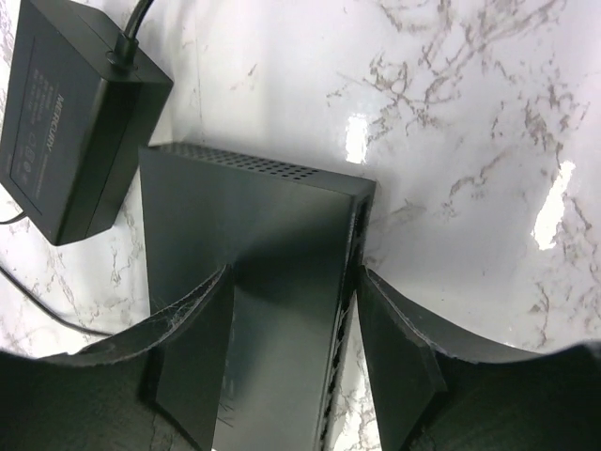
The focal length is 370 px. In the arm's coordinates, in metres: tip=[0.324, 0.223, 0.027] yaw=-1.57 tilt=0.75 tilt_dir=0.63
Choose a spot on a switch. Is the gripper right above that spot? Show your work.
Switch: pixel (272, 216)
Spot straight below the gripper: (293, 277)
Gap right in the picture ≈ -0.004 m
Gap up in the picture ≈ 0.027 m
Picture right, in the arm's axes = (cos(yaw), sin(yaw)) = (cos(-1.57), sin(-1.57)) = (0.001, -1.000)
Picture up, in the arm's axes = (-sin(yaw), cos(yaw)) = (1.000, 0.001)
Move = gap right · picture right + gap up · picture up = -0.004 · (0.001, -1.000) + 0.027 · (1.000, 0.001) = (0.027, 0.004) m
New position = tip + move = (0.324, 0.223) + (0.027, 0.004) = (0.351, 0.227) m
Length of the move = √(0.027² + 0.004²) = 0.027 m
Lined up (within 0.02 m)? 0.027 ≥ 0.02, so no
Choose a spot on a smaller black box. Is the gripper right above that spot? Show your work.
Smaller black box: pixel (75, 132)
Spot straight below the gripper: (293, 277)
Gap right in the picture ≈ -0.095 m
Gap up in the picture ≈ 0.058 m
Picture right, in the arm's axes = (cos(yaw), sin(yaw)) = (cos(-1.57), sin(-1.57)) = (0.001, -1.000)
Picture up, in the arm's axes = (-sin(yaw), cos(yaw)) = (1.000, 0.001)
Move = gap right · picture right + gap up · picture up = -0.095 · (0.001, -1.000) + 0.058 · (1.000, 0.001) = (0.058, 0.095) m
New position = tip + move = (0.324, 0.223) + (0.058, 0.095) = (0.382, 0.318) m
Length of the move = √(0.058² + 0.095²) = 0.111 m
Lined up (within 0.02 m)? 0.111 ≥ 0.02, so no
